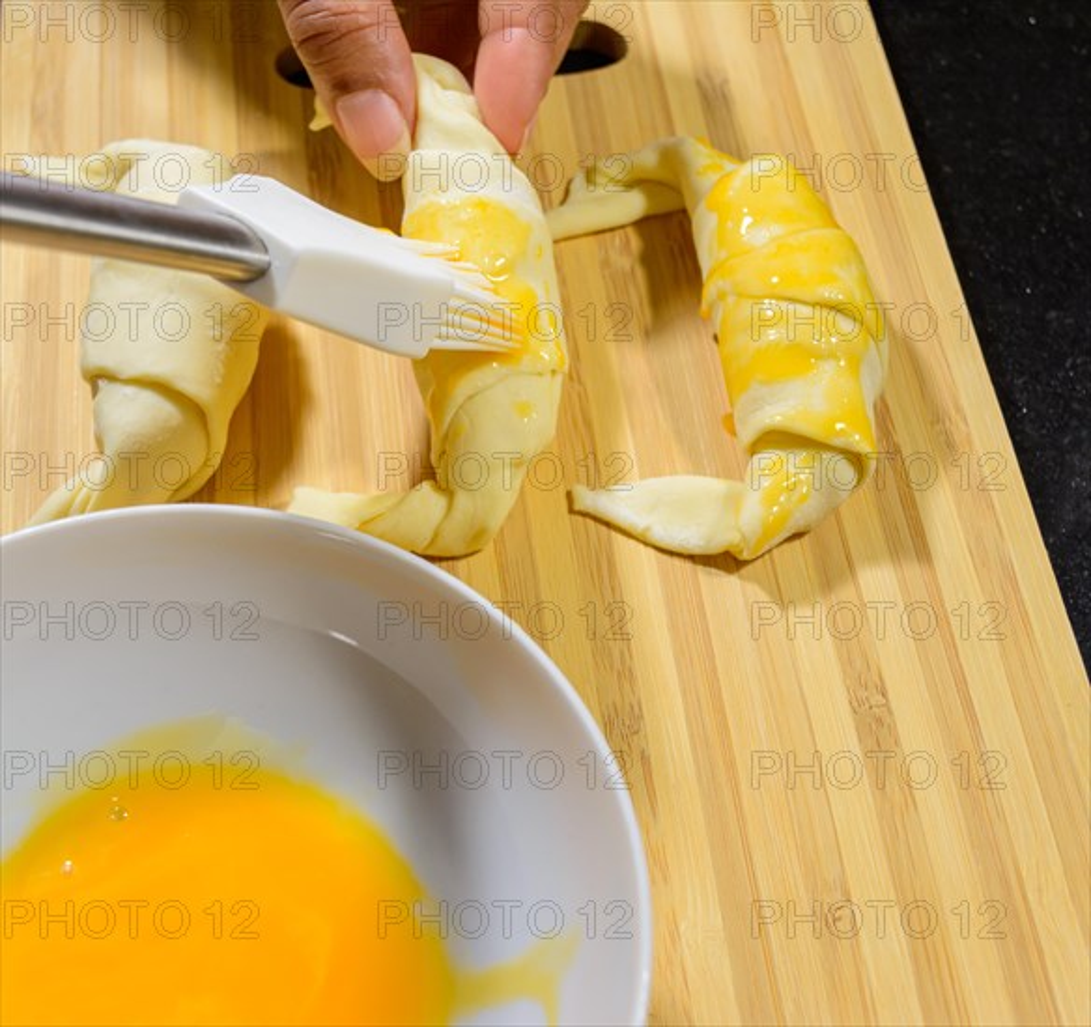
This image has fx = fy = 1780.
- How far away from the viewer does the white brush head sit, in centimeters?
- About 32.9cm.
- distance camera the hole in cutting board at pixel (574, 62)
Report lengths in centimeters.
- Approximately 45.6cm.
- Tell me the distance from the viewpoint to the egg-washed croissant at pixel (471, 385). Report lengths in centimeters.
- About 38.0cm from the camera.
